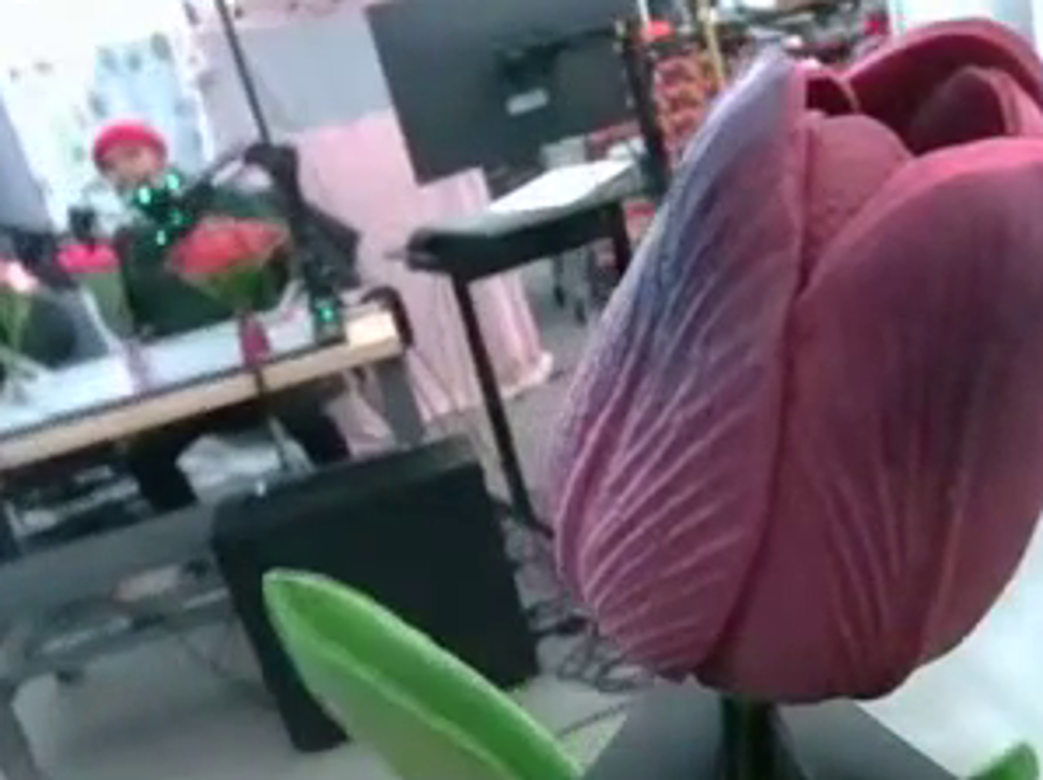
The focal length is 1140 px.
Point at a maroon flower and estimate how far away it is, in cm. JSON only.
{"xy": [834, 365], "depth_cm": 8.2}
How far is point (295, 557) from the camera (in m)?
2.245
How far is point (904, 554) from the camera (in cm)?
8.7
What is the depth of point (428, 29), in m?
2.176
